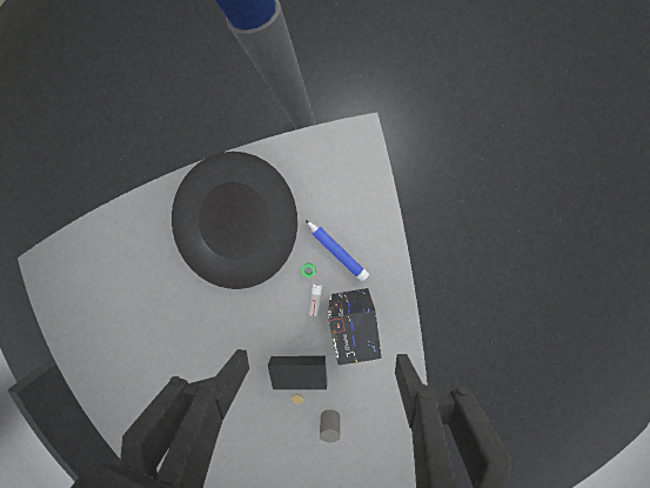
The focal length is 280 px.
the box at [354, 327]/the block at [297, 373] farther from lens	the block
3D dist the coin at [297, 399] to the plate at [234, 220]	33.4 cm
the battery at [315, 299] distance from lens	40.5 cm
